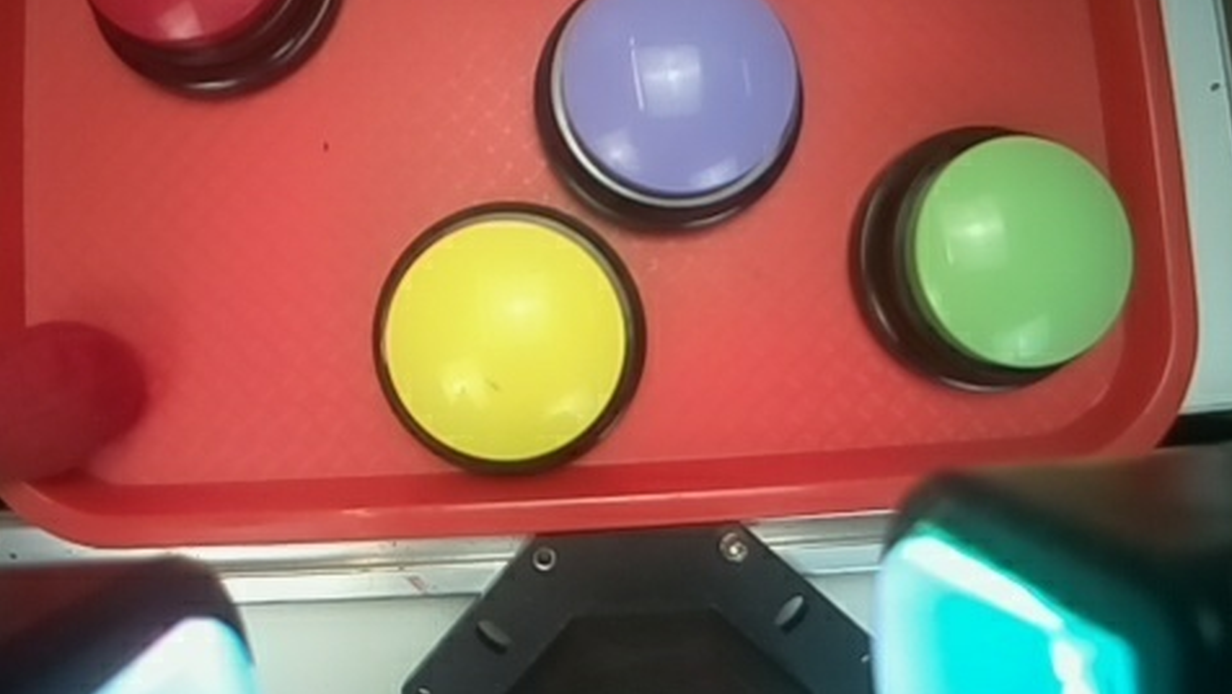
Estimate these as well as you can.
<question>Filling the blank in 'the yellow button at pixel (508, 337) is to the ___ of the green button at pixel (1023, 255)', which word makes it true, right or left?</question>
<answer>Left.</answer>
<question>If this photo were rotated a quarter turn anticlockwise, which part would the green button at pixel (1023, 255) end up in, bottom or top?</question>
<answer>Top.</answer>
